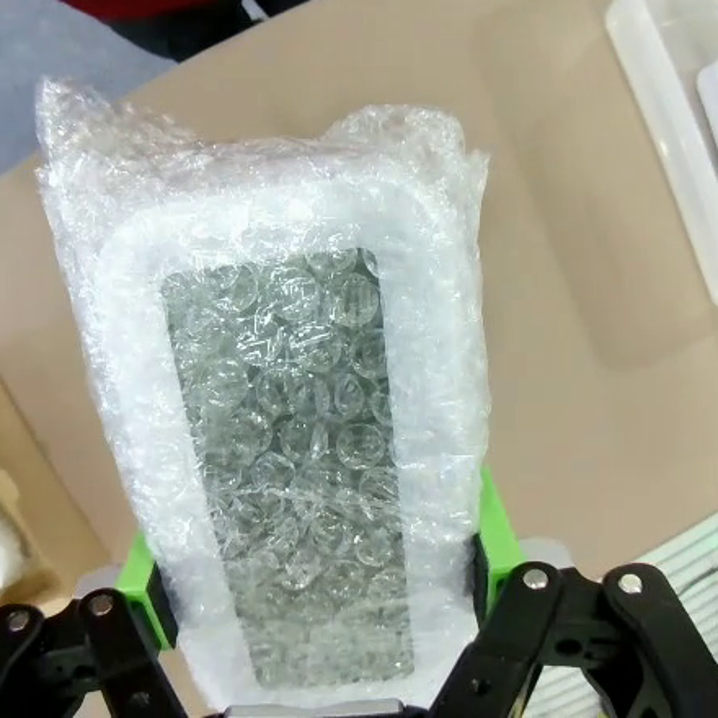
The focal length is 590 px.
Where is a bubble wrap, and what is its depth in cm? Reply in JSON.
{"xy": [274, 292], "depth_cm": 10.1}
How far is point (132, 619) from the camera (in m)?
0.098
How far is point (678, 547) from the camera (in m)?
0.641
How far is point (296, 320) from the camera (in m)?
0.102
